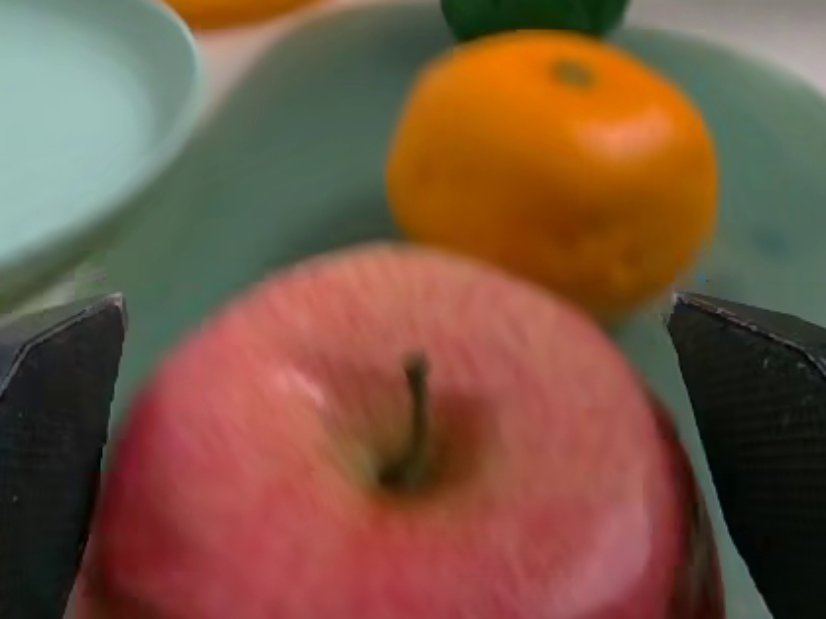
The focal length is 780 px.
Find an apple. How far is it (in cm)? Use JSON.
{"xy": [399, 547], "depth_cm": 7.1}
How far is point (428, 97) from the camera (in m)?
0.17
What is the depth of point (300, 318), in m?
0.09
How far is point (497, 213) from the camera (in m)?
0.16
